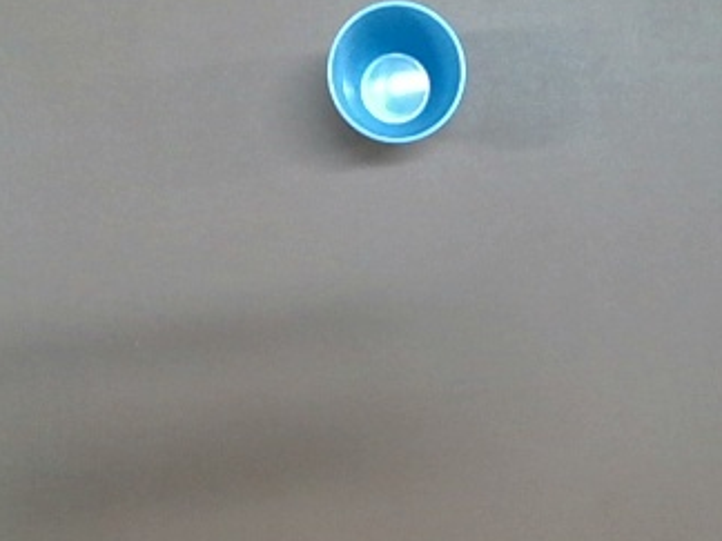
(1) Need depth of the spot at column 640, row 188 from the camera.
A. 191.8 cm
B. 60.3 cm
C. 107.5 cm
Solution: B.
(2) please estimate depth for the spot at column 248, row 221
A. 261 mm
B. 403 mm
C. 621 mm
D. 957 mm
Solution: C.
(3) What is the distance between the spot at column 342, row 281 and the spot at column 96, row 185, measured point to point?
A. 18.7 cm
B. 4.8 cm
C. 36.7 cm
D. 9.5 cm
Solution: A.
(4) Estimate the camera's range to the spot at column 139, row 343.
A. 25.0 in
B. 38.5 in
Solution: A.
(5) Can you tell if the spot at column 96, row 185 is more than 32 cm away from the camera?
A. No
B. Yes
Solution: B.
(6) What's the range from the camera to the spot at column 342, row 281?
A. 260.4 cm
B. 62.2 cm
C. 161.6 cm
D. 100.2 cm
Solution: B.
